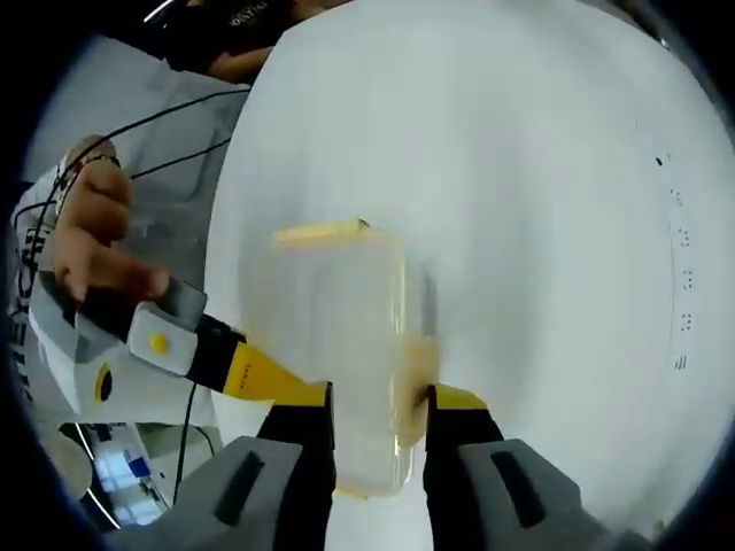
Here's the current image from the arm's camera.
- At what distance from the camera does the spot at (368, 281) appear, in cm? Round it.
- 20 cm
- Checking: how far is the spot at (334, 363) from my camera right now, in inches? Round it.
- 8 in
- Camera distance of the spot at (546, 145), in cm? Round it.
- 15 cm
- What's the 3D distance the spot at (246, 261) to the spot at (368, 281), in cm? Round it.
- 16 cm
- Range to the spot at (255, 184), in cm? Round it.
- 26 cm
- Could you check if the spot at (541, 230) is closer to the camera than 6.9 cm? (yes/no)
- no
